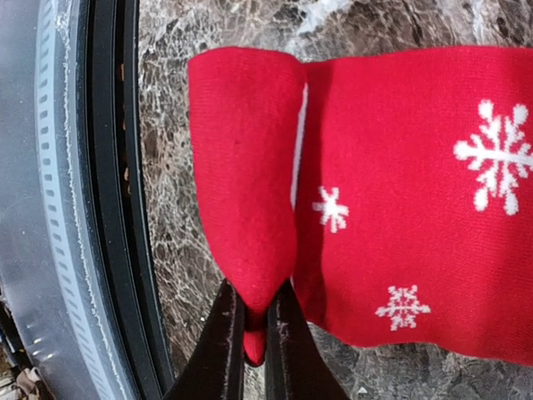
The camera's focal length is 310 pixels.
Q1. Must the jaws be moved left so they line up with the soft red knit sock located at (415, 240)? (yes/no)
A1. no

